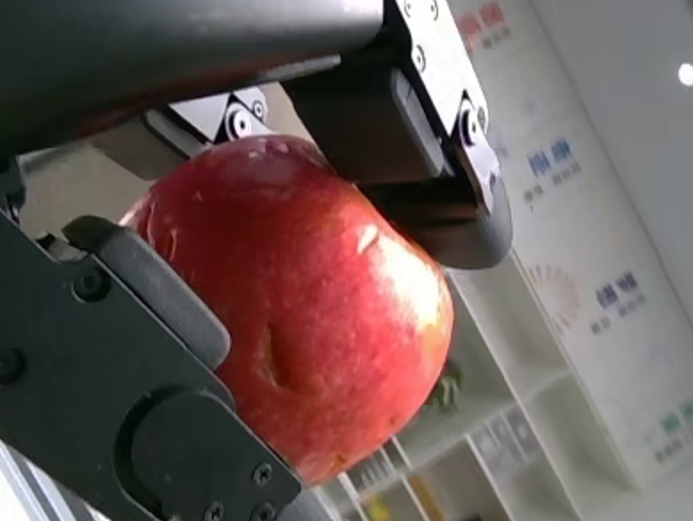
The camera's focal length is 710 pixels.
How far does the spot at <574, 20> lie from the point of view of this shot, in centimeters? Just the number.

331.8

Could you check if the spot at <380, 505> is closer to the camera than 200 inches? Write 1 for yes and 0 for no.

1

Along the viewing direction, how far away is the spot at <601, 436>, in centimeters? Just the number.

374.9

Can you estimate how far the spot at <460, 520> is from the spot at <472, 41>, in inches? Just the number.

102.4

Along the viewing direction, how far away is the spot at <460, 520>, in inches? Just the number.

156.3

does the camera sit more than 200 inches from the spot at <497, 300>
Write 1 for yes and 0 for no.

0

